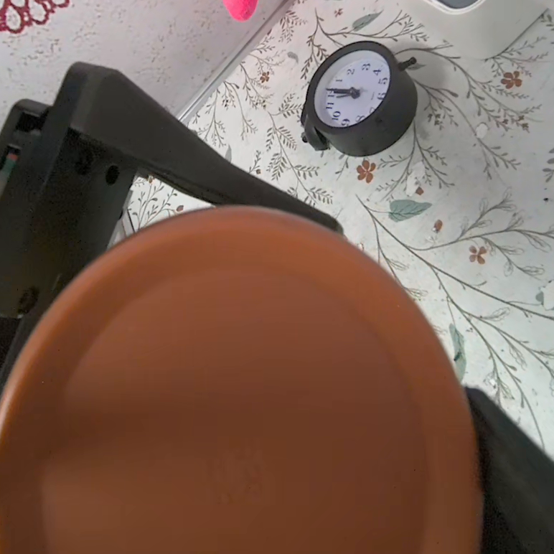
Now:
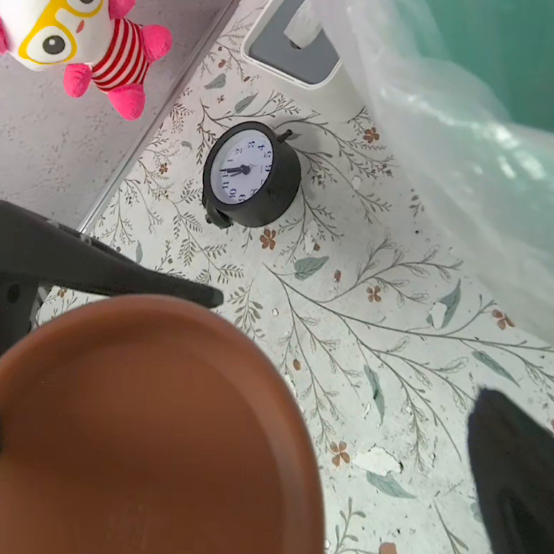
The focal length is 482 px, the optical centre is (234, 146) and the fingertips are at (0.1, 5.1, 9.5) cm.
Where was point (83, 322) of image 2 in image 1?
[205, 227]
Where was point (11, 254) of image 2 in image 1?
[118, 130]
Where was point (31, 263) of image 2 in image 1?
[137, 144]
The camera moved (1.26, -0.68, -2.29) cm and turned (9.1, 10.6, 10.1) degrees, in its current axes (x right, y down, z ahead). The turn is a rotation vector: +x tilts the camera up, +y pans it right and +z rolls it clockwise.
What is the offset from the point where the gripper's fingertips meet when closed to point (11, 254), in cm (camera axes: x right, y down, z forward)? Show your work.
In image 1: (118, 130)
Lens distortion: small, but non-square pixels can throw off triangulation
Estimated depth ≈ 15.0 cm
Right of the camera ≈ -7.0 cm
Down from the camera ≈ 3.1 cm
From the fingertips = (right, down, depth) - fingertips = (-7.0, 3.1, 15.0) - (0.1, 5.1, 9.5) = (-7.1, -2.0, 5.5) cm
Would the fingertips close on that exact spot? no
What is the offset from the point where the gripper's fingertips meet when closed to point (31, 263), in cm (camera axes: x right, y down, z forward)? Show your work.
In image 1: (137, 144)
Lens distortion: small, but non-square pixels can throw off triangulation
Estimated depth ≈ 15.3 cm
Right of the camera ≈ -6.5 cm
Down from the camera ≈ 3.5 cm
From the fingertips = (right, down, depth) - fingertips = (-6.5, 3.5, 15.3) - (0.1, 5.1, 9.5) = (-6.6, -1.6, 5.8) cm
Would the fingertips close on that exact spot? no
